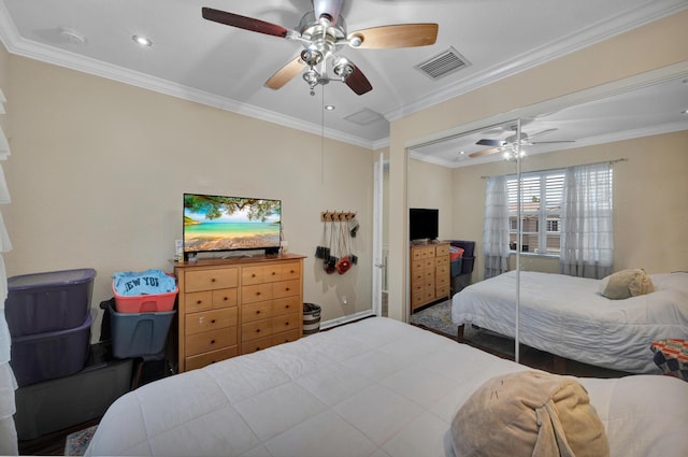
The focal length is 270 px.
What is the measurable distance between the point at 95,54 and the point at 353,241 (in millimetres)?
3282

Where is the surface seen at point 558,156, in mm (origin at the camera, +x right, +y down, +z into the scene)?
(1647, -553, 2061)

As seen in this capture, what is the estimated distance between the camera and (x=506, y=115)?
7.29 ft

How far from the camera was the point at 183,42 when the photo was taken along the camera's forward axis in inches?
77.5

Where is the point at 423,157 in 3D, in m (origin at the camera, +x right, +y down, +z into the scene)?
(0.87, -0.78, 2.96)

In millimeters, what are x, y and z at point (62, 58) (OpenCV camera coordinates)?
(-2186, -1321, 2086)

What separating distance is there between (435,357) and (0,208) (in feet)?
9.86

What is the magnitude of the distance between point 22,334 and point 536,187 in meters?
3.70

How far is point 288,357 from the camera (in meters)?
1.52

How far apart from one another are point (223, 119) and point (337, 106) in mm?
1239

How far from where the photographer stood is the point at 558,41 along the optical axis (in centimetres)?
190

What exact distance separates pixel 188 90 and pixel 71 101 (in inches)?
34.7

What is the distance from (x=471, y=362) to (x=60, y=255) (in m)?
3.05

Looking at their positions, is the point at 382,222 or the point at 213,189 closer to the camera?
the point at 213,189

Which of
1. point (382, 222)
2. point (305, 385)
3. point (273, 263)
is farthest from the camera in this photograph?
point (382, 222)

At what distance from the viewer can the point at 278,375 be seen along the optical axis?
1.35 m

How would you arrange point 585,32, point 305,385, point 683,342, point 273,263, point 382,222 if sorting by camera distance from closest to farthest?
point 305,385 → point 683,342 → point 585,32 → point 273,263 → point 382,222

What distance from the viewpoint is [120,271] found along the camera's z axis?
234cm

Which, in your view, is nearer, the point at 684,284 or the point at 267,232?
the point at 684,284

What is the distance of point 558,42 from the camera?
1905 millimetres

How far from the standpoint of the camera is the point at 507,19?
5.65ft

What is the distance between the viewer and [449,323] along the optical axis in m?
2.70

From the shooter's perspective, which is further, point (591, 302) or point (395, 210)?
point (395, 210)
